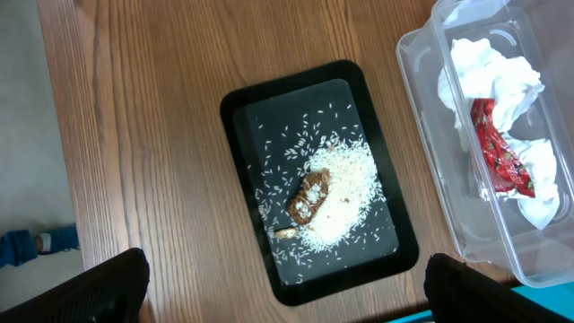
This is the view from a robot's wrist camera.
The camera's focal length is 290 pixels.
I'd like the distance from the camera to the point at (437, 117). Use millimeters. 398
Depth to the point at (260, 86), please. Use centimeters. 38
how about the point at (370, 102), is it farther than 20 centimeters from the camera yes
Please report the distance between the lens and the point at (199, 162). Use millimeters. 395
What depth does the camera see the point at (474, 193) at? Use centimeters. 39
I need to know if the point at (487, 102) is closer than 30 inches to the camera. yes
